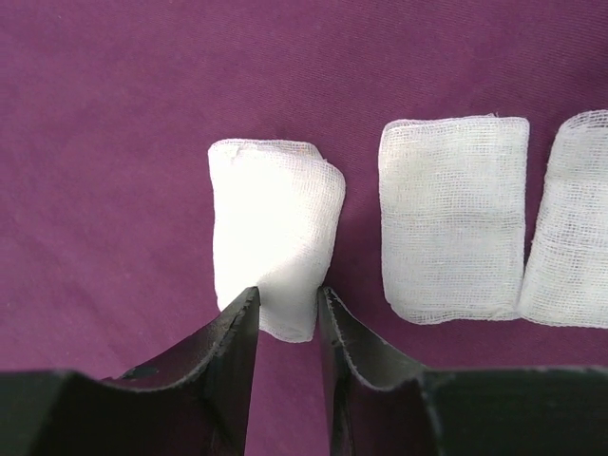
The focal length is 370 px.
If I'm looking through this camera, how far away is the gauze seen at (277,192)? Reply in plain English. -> Maybe 13.7 cm.
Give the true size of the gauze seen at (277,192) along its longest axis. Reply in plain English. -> It's about 7.9 cm long.
